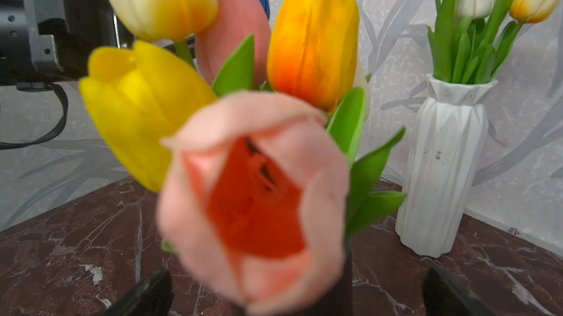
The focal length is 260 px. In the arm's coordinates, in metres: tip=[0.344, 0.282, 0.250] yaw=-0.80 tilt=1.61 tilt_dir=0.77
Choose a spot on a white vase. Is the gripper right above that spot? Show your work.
White vase: at (441, 171)
Where the gripper would land: below the image
Offset right in the image ≈ 0.182 m
Offset up in the image ≈ 0.202 m
Image right, in the arm's axes = (cos(yaw), sin(yaw)) = (cos(-0.80), sin(-0.80)) = (0.697, -0.717)
Image up, in the arm's axes = (-sin(yaw), cos(yaw)) = (0.717, 0.697)
Move = offset right × image right + offset up × image up = 0.182 × (0.697, -0.717) + 0.202 × (0.717, 0.697) = (0.272, 0.010) m
Goal = tip + move = (0.344, 0.282) + (0.272, 0.010) = (0.616, 0.292) m
Length of the move = √(0.272² + 0.010²) = 0.272 m
Lined up (within 0.02 m)? 0.272 ≥ 0.02, so no
